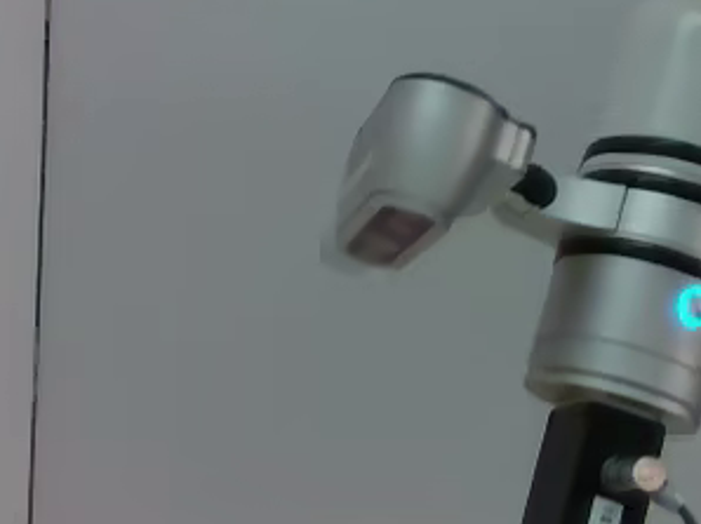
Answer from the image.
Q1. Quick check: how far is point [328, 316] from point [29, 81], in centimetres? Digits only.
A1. 24

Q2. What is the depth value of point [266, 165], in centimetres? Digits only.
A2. 86

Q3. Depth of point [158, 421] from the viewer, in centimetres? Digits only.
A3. 87

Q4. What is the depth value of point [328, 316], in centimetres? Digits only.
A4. 84

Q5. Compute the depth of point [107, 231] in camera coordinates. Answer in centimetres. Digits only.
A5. 88

